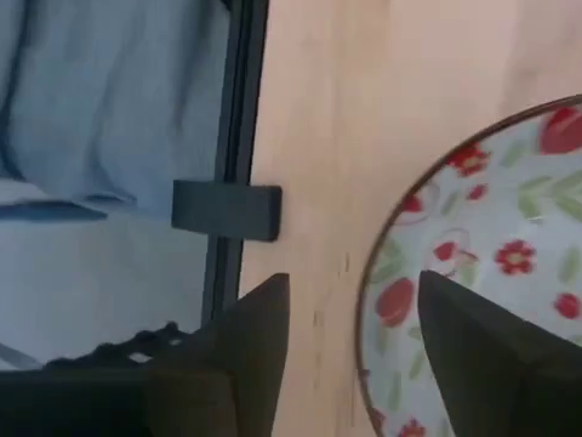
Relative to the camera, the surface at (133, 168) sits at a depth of 443 mm.
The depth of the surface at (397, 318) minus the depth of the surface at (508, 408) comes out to 98 mm.
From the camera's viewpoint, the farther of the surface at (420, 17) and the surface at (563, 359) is the surface at (420, 17).
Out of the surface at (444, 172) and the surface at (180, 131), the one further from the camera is the surface at (180, 131).
